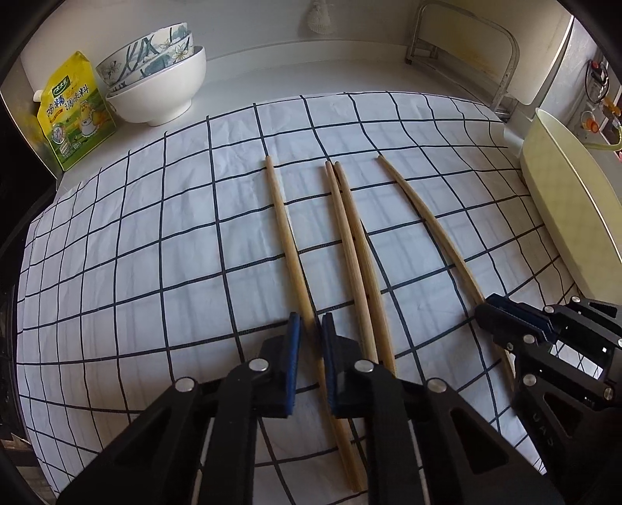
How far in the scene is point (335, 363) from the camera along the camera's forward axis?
0.271 ft

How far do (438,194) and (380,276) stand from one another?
3.65 inches

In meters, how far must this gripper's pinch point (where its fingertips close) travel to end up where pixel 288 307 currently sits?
0.015

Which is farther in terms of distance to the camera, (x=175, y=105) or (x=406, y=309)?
(x=175, y=105)

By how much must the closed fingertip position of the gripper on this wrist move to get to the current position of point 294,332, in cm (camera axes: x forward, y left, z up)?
(-2.7, 0.7, 0.3)

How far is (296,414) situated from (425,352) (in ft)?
0.266

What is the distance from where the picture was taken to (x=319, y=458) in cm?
9.5

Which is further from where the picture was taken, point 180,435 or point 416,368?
point 416,368

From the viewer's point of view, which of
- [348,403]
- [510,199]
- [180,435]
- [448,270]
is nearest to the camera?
[180,435]

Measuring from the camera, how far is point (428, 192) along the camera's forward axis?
0.556 ft

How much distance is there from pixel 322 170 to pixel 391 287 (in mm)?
102

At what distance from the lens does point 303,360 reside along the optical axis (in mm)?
119

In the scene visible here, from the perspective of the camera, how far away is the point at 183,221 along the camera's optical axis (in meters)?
0.155

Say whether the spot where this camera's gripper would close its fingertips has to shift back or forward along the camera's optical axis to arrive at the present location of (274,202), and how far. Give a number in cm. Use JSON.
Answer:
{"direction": "forward", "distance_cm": 2.9}

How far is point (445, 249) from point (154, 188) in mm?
238

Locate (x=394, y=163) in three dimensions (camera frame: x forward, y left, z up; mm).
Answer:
(182, -72, 83)

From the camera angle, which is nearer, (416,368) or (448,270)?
(416,368)

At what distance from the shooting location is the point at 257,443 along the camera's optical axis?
0.099 metres

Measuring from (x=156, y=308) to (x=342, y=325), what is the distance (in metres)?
0.117

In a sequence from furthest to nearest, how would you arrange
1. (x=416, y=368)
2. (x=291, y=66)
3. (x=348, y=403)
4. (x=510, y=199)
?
(x=291, y=66) → (x=510, y=199) → (x=416, y=368) → (x=348, y=403)

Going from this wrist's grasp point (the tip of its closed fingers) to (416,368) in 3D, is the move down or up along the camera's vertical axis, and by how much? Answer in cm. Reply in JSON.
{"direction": "down", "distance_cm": 2.7}

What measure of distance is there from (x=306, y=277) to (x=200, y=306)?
6.7 cm

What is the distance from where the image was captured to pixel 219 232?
151 millimetres

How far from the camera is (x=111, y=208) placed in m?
0.162

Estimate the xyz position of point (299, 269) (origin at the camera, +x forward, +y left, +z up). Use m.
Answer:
(0.139, 0.006, -0.005)

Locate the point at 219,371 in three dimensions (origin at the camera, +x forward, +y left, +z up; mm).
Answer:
(115, 50, -62)

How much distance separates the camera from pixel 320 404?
0.357ft
